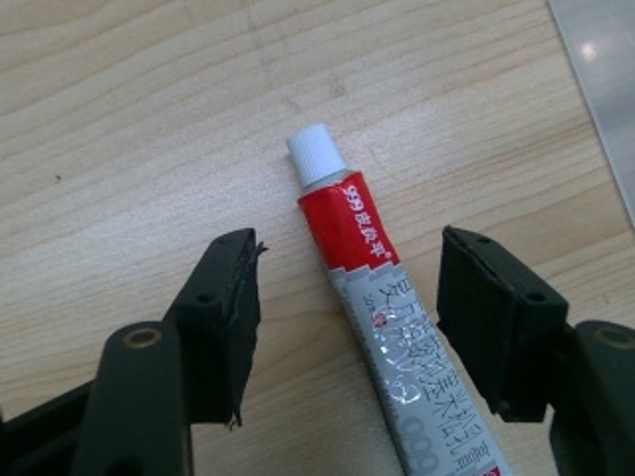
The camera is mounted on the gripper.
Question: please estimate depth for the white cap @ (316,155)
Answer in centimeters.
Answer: 13.0 centimeters.

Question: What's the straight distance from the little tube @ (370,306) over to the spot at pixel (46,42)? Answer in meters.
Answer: 0.135 meters.

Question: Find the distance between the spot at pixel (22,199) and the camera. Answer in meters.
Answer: 0.136 meters.

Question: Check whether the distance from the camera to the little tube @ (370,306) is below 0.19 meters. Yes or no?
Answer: Yes.

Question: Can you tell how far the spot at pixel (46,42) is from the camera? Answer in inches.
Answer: 5.4 inches.

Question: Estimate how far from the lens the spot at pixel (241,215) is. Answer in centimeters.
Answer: 14.2 centimeters.

